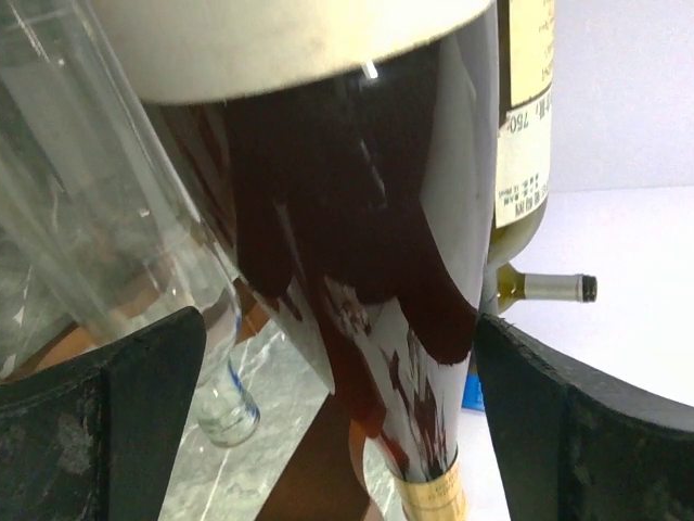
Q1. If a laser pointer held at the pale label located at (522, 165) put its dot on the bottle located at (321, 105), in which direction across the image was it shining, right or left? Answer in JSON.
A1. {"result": "left"}

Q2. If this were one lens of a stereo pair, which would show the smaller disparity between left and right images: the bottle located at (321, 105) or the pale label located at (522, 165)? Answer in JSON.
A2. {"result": "the pale label"}

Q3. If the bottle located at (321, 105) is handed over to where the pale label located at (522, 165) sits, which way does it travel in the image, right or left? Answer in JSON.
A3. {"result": "right"}

